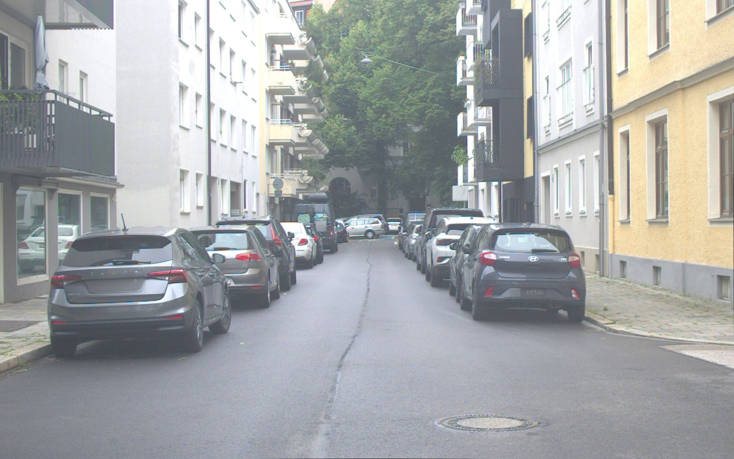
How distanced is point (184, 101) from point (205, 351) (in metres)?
27.5

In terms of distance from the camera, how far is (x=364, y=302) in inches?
932

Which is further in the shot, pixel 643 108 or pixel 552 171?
pixel 552 171

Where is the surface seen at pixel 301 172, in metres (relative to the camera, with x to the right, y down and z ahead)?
(-3.77, -3.12, 78.85)

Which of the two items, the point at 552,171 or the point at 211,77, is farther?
the point at 211,77

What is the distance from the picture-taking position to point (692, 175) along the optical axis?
23675 mm

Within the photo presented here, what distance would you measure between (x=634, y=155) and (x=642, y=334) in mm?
12959

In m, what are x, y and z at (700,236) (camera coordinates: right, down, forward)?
(6.02, 0.21, 23.46)

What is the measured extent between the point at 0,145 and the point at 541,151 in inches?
1125

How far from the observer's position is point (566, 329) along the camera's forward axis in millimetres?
18810

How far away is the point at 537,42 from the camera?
154 ft

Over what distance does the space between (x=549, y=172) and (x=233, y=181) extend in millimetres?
14499

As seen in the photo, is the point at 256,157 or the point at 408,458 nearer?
the point at 408,458

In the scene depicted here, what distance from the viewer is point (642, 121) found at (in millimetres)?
28380

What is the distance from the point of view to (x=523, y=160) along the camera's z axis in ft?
155

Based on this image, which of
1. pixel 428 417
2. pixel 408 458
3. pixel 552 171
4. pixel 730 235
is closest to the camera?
pixel 408 458

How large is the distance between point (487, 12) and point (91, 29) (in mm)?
39188

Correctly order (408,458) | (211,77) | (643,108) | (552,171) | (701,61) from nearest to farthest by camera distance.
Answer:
(408,458) → (701,61) → (643,108) → (552,171) → (211,77)

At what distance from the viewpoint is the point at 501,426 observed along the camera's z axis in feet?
30.2

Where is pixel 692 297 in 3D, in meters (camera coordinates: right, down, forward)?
(5.86, 1.29, 23.42)

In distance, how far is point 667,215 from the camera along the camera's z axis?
26.5 m

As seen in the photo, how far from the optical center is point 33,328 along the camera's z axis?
59.0 feet

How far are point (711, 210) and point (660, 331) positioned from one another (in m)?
5.39
